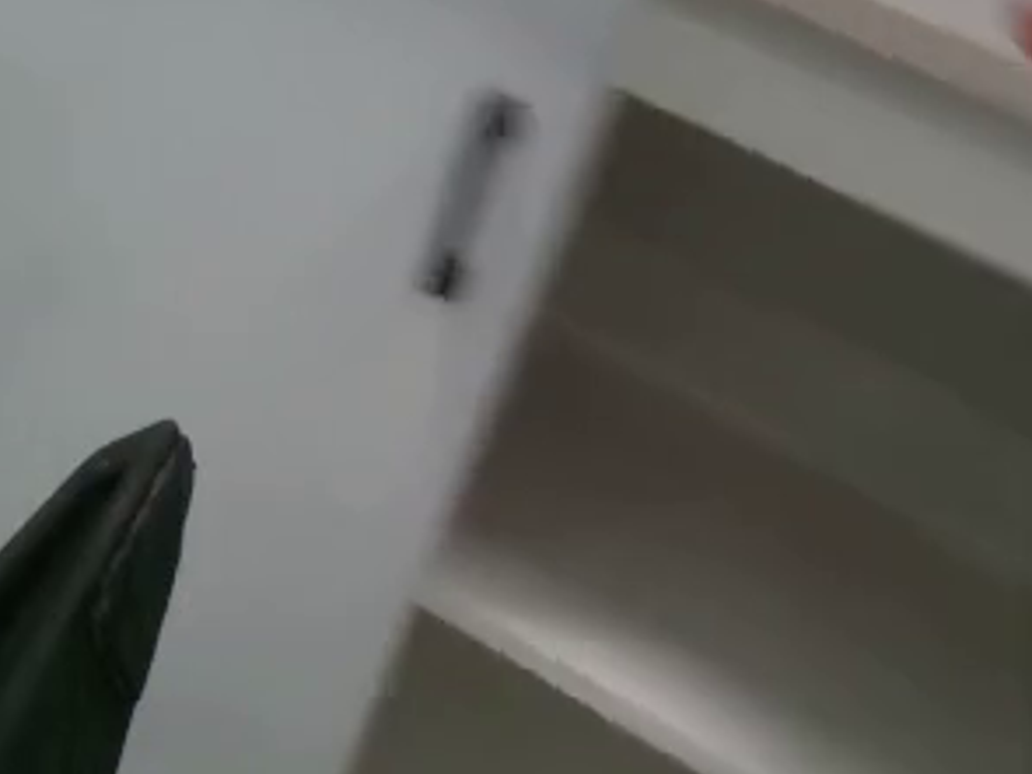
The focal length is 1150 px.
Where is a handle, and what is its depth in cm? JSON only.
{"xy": [498, 117], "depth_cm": 53.1}
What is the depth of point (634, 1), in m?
0.494
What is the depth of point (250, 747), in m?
0.742
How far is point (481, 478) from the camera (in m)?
0.737
